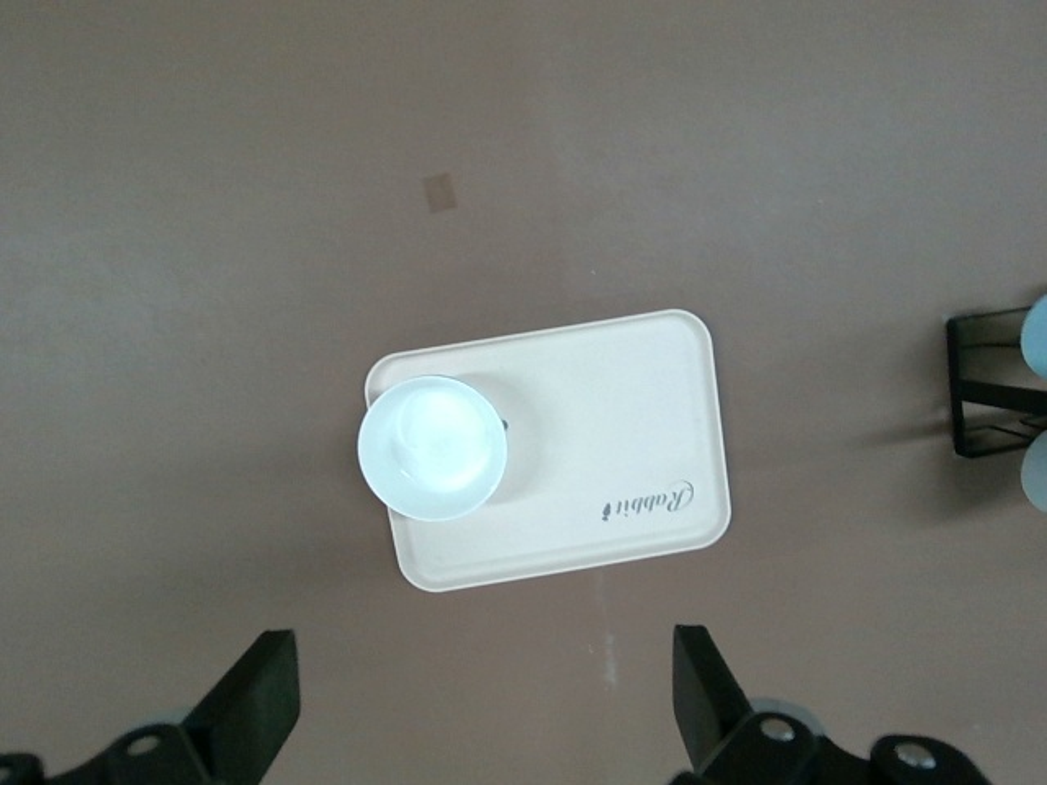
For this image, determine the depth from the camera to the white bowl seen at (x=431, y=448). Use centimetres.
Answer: Close to 55.1cm.
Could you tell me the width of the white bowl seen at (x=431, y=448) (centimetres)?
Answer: My estimate is 11.9cm.
